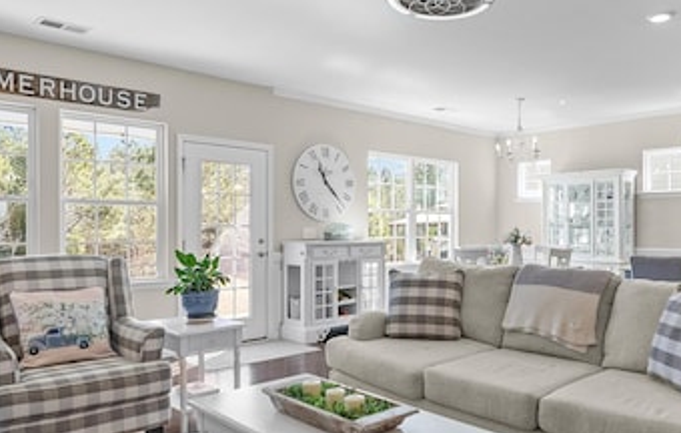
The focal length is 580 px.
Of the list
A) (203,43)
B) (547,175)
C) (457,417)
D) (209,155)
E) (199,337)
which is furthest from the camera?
(547,175)

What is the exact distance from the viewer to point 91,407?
3.03 metres

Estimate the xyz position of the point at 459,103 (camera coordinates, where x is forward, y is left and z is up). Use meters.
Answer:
(6.67, -1.39, 1.27)

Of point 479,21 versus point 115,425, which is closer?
point 115,425

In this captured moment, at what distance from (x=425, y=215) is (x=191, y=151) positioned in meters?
3.23

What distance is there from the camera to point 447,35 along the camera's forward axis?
4.42 meters

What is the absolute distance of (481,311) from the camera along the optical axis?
342 cm

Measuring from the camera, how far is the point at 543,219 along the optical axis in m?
7.65

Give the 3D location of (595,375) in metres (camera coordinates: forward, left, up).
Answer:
(2.50, -1.19, -0.74)

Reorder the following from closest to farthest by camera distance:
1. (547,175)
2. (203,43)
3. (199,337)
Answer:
(199,337), (203,43), (547,175)

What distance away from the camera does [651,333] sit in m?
2.54

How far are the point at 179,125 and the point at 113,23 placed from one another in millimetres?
1233

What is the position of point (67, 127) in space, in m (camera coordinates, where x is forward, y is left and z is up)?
(5.23, 2.11, 0.67)

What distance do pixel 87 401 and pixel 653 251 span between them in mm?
6186

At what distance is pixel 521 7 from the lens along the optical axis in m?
3.82

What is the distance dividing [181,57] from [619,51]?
11.9ft

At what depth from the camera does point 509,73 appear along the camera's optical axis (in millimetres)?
5341

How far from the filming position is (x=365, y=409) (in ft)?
6.50

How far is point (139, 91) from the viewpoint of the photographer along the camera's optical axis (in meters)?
5.48

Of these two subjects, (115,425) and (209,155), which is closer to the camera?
(115,425)

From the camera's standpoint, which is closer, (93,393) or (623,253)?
(93,393)

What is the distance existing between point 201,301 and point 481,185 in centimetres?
553

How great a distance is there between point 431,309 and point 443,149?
473cm
